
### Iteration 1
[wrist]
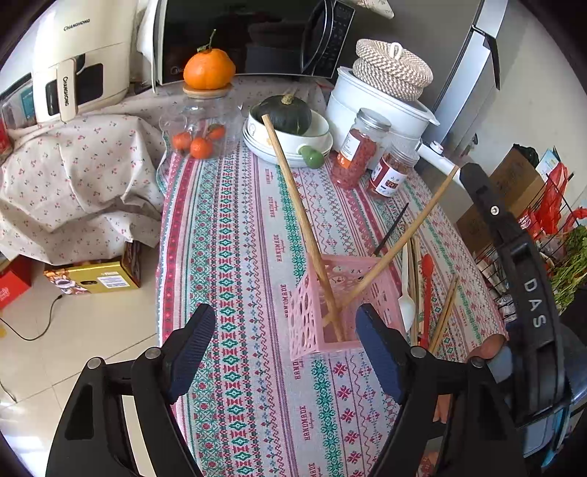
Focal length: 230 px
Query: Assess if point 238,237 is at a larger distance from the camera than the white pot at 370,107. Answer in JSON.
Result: {"result": false}

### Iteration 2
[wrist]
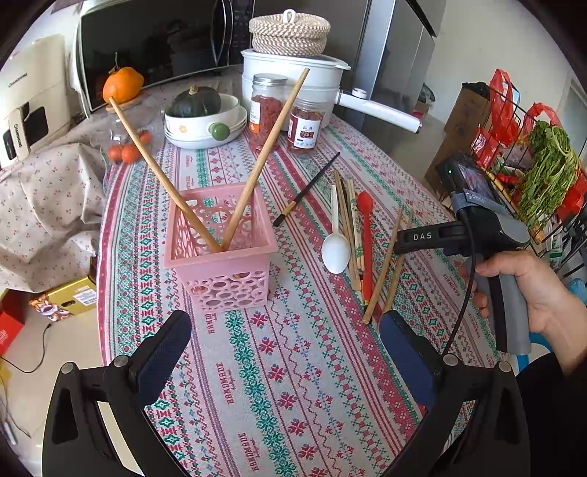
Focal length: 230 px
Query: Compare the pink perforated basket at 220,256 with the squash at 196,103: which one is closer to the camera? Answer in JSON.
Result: {"result": "pink perforated basket"}
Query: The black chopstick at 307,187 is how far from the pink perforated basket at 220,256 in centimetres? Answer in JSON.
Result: {"result_cm": 24.0}
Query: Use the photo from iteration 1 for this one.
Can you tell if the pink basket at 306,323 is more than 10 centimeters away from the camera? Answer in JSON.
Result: {"result": true}
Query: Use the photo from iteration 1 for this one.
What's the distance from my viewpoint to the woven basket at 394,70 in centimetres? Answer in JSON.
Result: {"result_cm": 25.4}

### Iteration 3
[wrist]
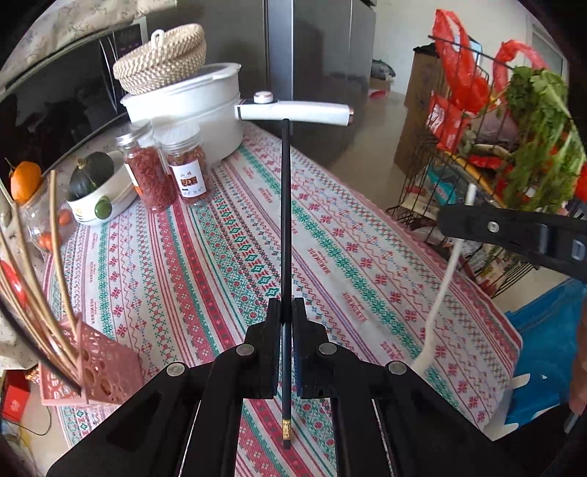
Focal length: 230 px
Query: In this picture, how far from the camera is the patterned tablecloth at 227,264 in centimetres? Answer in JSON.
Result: {"result_cm": 27.2}
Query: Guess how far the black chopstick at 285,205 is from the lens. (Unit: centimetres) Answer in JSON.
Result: {"result_cm": 15.0}
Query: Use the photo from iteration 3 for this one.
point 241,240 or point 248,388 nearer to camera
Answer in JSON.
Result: {"result": "point 248,388"}
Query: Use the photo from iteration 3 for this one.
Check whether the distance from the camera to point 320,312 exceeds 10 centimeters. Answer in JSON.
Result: {"result": true}
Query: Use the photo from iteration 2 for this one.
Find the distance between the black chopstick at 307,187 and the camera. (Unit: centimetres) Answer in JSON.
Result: {"result_cm": 34.5}
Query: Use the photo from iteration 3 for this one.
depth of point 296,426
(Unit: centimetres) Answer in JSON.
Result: {"result_cm": 15.8}
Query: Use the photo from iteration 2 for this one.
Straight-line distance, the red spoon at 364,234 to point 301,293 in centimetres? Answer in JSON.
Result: {"result_cm": 12.2}
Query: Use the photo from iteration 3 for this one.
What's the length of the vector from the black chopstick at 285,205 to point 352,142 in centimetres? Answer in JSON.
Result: {"result_cm": 117.1}
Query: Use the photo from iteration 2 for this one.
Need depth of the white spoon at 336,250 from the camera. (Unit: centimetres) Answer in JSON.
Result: {"result_cm": 26.3}
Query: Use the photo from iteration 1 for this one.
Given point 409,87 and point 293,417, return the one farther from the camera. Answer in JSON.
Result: {"result": "point 409,87"}
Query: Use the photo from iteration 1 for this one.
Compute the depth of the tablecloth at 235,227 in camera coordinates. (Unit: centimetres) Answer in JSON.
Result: {"result_cm": 29.7}
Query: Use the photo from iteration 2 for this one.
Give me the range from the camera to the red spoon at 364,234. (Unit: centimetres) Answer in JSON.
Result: {"result_cm": 29.0}
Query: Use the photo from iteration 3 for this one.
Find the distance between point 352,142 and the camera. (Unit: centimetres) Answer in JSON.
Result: {"result_cm": 111.6}
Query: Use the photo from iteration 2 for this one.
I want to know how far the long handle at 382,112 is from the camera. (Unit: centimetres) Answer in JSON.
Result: {"result_cm": 41.7}
